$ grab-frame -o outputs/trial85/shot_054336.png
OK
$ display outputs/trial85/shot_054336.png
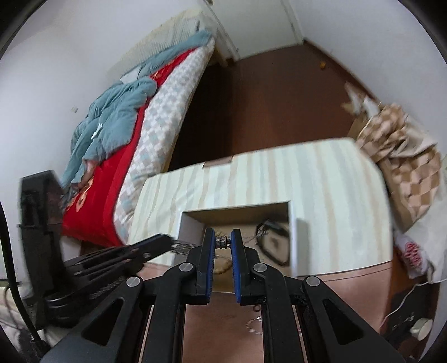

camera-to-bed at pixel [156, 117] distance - 25.0 inches
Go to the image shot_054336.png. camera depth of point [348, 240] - 7.8 inches
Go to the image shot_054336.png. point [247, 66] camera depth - 58.7 inches
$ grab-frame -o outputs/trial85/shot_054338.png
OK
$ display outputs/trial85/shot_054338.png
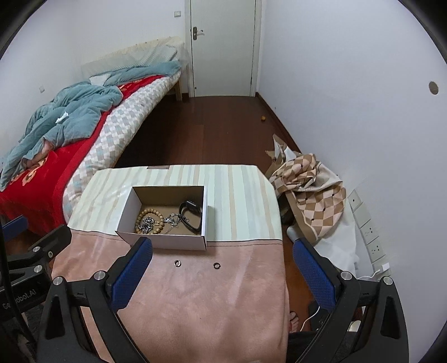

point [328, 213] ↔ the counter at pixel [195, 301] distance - 25.0 inches
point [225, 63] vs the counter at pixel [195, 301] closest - the counter at pixel [195, 301]
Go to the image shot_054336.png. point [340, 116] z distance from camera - 30.3 inches
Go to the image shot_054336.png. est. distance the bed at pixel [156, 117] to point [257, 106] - 29.6 inches
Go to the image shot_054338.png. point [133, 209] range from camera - 14.1 inches
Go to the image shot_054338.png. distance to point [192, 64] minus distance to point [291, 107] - 20.9 inches
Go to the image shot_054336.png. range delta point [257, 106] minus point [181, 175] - 26.4 inches
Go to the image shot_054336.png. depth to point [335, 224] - 8.7 inches
